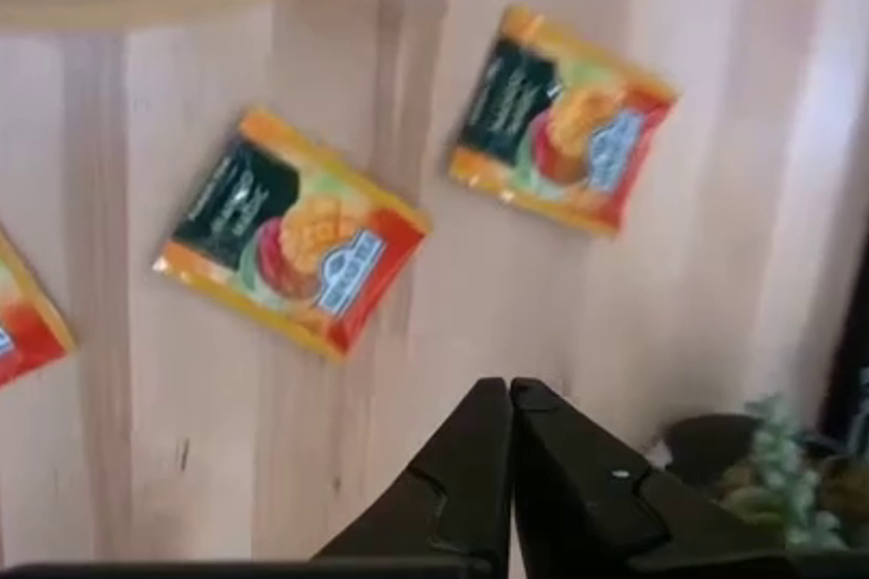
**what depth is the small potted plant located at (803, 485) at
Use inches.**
10.3 inches

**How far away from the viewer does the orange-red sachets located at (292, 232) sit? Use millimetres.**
249 millimetres

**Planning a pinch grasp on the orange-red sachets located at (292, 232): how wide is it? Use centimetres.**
7.6 centimetres

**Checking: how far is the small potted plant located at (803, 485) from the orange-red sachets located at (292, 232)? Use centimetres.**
21.1 centimetres

